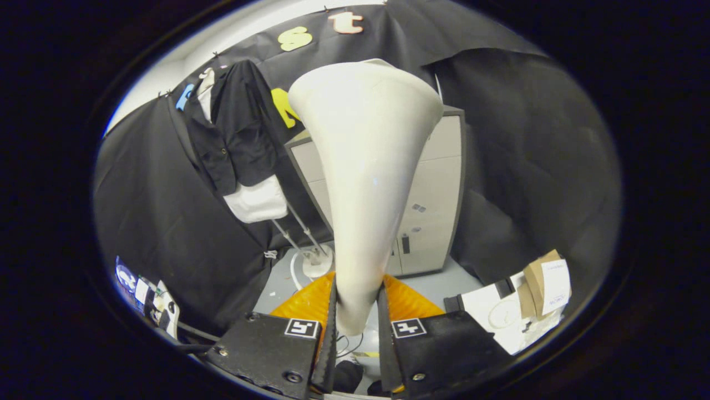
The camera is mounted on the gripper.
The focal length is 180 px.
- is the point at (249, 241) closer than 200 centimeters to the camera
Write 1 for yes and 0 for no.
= 1
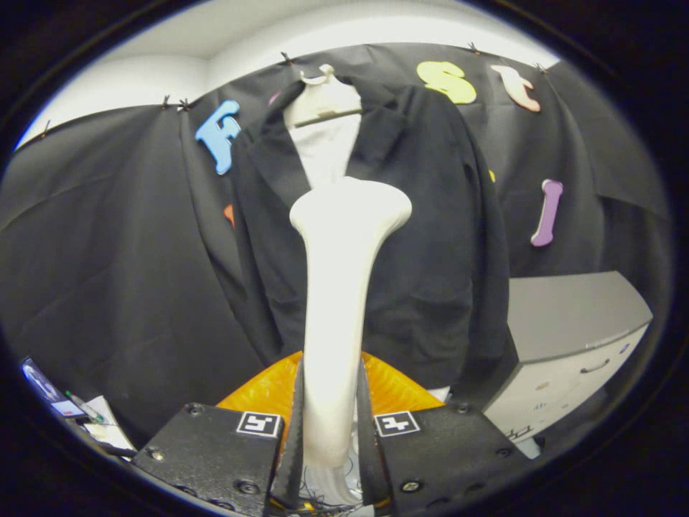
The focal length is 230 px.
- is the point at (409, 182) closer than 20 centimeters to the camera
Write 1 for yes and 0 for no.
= 0
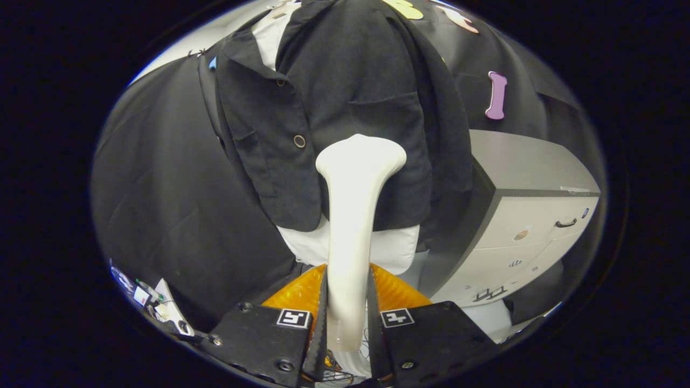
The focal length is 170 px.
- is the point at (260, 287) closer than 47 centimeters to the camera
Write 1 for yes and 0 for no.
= 0
